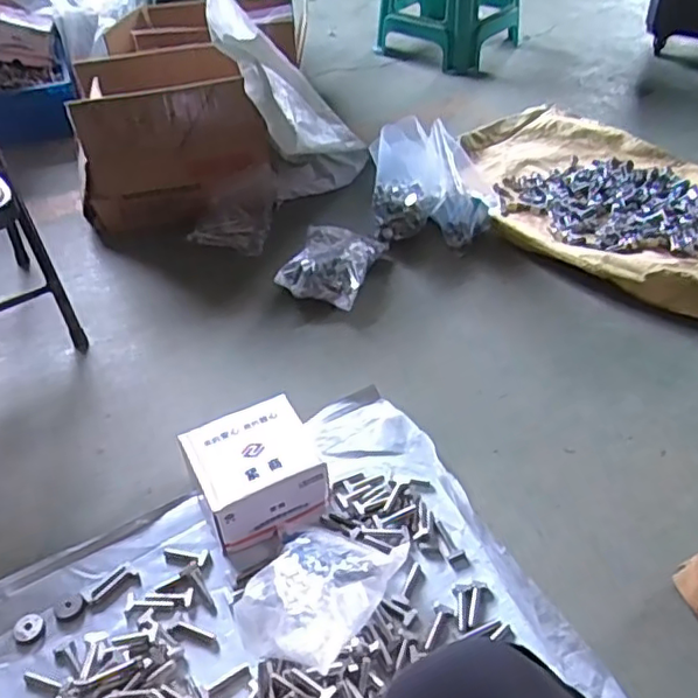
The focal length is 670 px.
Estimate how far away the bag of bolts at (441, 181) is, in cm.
125.4
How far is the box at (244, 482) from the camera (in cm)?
83.6
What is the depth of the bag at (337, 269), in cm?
119.0
